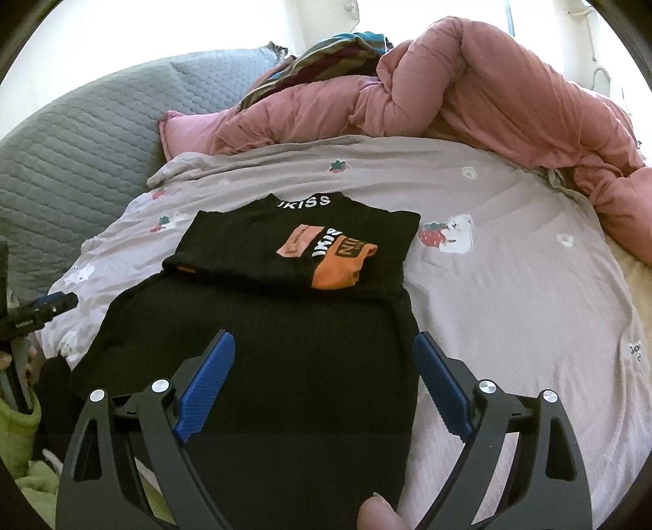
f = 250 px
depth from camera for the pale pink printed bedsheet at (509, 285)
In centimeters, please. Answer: The depth is 23cm.
